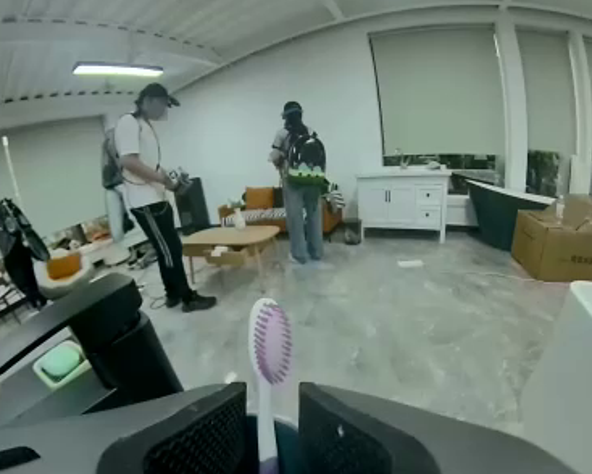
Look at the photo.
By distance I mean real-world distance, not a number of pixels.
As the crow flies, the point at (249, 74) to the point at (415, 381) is 4.04 m.
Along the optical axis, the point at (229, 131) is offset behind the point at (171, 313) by 1.92 m.
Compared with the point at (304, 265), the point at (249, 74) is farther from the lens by 0.90 m.
